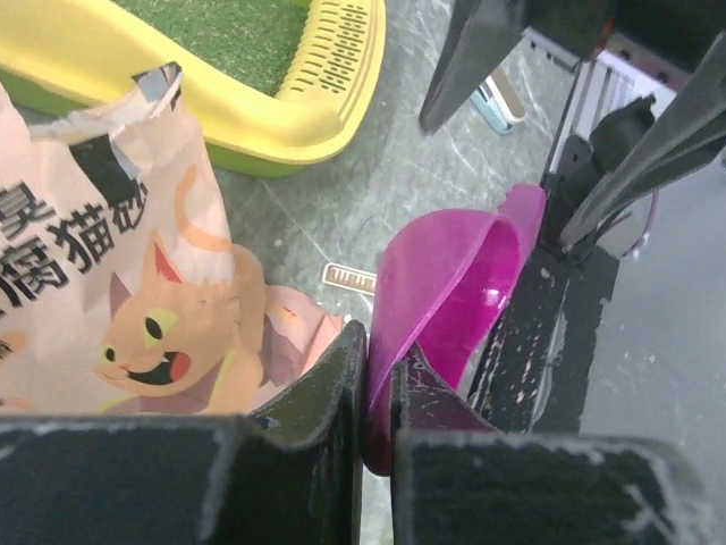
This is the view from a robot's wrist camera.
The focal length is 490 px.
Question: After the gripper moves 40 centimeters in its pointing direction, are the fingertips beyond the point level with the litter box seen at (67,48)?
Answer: yes

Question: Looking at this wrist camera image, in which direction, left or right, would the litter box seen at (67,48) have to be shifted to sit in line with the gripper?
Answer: right

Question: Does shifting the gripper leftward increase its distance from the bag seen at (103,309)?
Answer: no

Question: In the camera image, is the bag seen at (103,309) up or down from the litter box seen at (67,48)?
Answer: down

